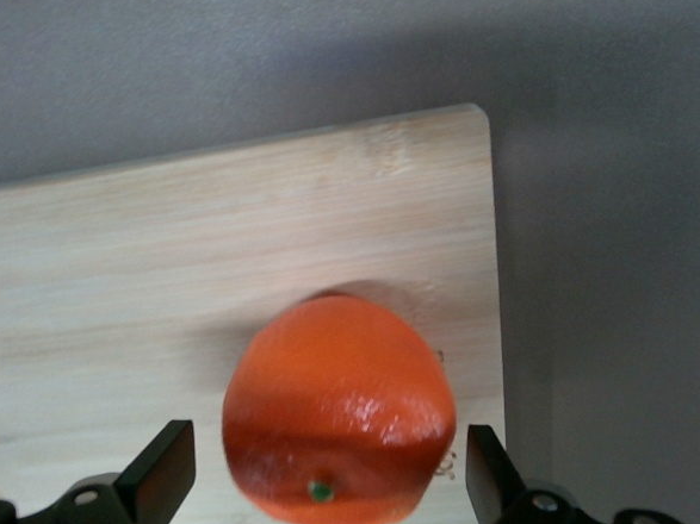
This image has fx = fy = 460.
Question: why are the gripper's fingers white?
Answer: the gripper's fingers are actually black, not white.

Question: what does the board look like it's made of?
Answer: it looks like it's made of light-coloured wood.

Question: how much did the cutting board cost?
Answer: i can't tell its price from the photo.

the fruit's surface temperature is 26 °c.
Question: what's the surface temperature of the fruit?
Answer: the fruit's surface temperature is 26 °c.

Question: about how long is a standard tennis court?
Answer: about 24 metres

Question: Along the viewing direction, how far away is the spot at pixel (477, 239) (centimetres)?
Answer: 15.5

